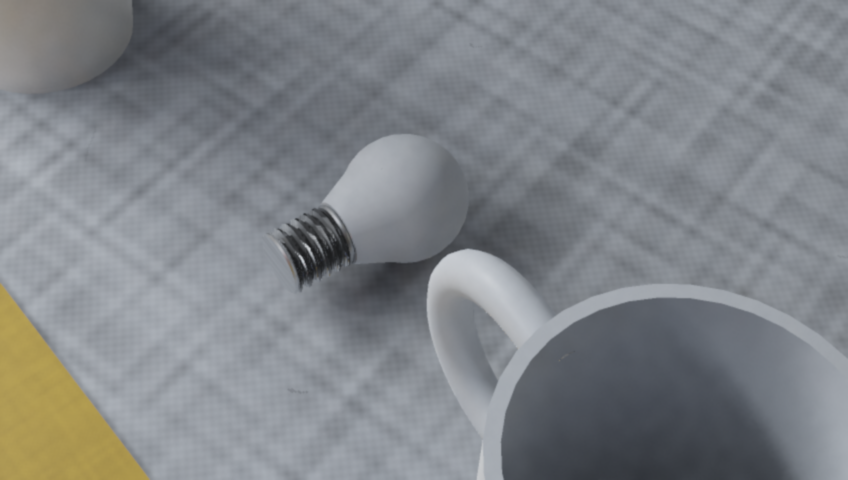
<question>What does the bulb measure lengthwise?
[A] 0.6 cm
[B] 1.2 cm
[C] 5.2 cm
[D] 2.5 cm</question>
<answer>[C]</answer>
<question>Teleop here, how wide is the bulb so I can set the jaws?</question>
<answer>2.6 cm</answer>
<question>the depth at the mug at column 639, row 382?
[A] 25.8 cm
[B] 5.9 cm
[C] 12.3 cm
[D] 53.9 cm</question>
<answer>[A]</answer>
